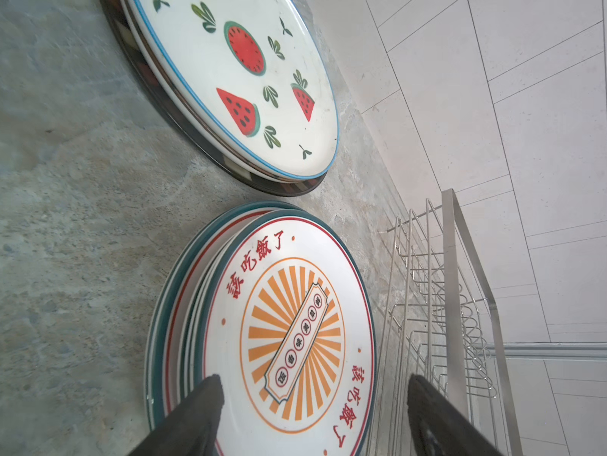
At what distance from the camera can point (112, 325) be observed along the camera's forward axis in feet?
0.425

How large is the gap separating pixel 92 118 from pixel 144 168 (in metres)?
0.033

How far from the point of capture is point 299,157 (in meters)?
0.234

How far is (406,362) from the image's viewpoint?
1.225ft

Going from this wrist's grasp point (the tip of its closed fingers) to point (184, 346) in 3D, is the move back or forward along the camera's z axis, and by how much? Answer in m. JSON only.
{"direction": "forward", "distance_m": 0.028}

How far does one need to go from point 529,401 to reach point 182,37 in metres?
1.016

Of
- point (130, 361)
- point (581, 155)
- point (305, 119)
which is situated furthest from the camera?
point (581, 155)

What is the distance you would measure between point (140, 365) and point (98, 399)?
0.020m

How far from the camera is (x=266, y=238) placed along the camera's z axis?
0.174 m

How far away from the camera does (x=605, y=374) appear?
0.600 m

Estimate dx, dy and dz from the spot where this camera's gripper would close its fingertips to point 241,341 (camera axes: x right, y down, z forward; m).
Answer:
(-0.040, 0.007, 0.059)

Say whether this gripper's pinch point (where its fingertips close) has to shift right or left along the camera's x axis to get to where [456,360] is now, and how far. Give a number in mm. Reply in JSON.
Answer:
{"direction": "right", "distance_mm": 124}

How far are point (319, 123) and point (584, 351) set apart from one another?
0.929 meters

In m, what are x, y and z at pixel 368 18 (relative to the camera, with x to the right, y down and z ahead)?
(0.109, -0.320, 0.432)

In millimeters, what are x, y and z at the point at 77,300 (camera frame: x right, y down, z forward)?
(-106, 32, 123)

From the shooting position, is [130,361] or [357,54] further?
[357,54]

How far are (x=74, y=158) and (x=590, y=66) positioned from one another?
2.010 feet

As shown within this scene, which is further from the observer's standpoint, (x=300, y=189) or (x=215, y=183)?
(x=300, y=189)

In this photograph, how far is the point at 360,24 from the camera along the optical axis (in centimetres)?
44.0

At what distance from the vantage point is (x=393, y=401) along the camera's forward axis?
31.5cm

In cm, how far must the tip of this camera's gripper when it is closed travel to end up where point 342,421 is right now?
13.7

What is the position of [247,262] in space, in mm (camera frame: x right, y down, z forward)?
(-35, 21, 160)

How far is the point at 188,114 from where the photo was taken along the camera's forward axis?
0.517 ft

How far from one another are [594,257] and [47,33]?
85.8cm

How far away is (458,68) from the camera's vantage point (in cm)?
42.6

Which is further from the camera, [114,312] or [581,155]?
[581,155]

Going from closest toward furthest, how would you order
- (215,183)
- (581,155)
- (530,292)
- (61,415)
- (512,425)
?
(61,415)
(215,183)
(512,425)
(581,155)
(530,292)
